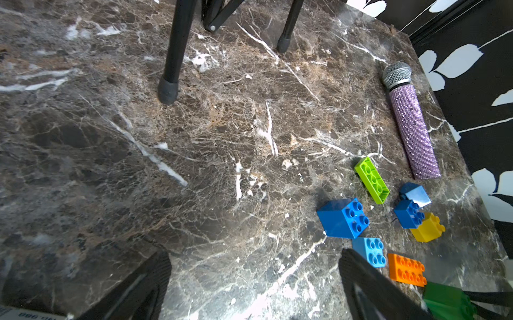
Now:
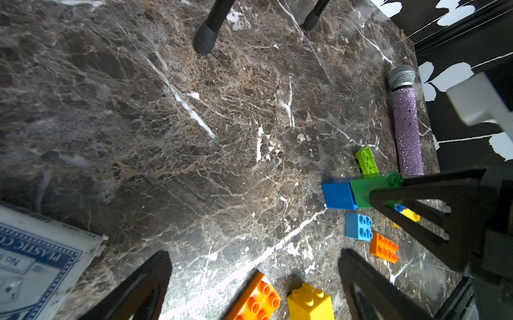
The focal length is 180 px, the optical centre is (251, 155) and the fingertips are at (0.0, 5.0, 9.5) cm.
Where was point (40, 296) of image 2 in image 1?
out of view
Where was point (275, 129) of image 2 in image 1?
[255, 161]
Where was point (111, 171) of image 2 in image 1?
[75, 243]
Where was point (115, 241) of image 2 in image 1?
[81, 318]
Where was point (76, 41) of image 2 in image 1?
[39, 121]
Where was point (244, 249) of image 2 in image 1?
[230, 301]
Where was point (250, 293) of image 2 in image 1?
out of view
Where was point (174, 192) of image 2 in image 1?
[145, 252]
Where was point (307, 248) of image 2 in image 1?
[307, 286]
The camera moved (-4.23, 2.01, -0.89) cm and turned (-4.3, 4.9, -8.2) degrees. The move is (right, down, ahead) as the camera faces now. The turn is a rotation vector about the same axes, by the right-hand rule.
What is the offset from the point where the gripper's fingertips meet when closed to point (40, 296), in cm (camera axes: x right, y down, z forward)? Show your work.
In image 1: out of view, so can't triangulate
Depth: about 9.2 cm
Right of the camera: about -10.8 cm
Down from the camera: about 6.8 cm
From the fingertips = (right, down, depth) - fingertips = (-10.8, 6.8, 9.2) - (0.0, 5.0, 9.5) = (-10.8, 1.8, -0.3) cm
Between the fingers? no
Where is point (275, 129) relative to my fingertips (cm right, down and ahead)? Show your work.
In image 1: (255, 161)
Lens distortion: small
With the camera's turn undone = (255, 161) rotated by (4.3, -4.9, 8.2) degrees = (240, 147)
Parallax in x = 240 - 275 = -35 px
Pixels from centre = 240 - 251 = -11 px
Depth = (focal length * move right - pixels from centre * move ahead) / parallax = (180 * (-4.23) - (-11) * (-0.89)) / (-35) = (-761.4 - 9.79) / (-35) = -771.19 / (-35) = 22.0 cm
Right of the camera: about 2.8 cm
Down from the camera: about -3.0 cm
From the fingertips = (right, down, depth) - fingertips = (2.8, -3.0, 22.0) - (0.0, 5.0, 9.5) = (2.8, -8.0, 12.5) cm
Between the fingers? no
